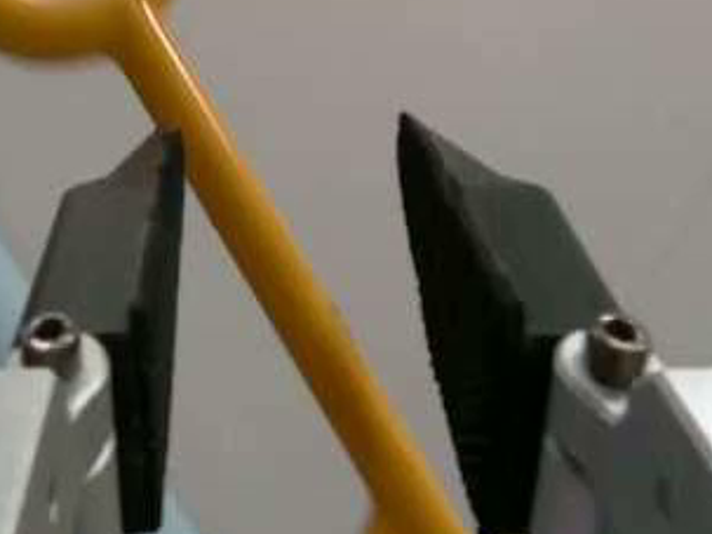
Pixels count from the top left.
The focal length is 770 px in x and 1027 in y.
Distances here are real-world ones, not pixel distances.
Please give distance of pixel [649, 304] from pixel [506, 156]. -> 15.9cm
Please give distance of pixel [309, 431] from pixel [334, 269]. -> 11.9cm
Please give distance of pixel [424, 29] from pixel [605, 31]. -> 17.6cm
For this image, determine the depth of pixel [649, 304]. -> 72.0cm
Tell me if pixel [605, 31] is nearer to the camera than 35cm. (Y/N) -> N
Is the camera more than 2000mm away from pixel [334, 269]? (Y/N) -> N
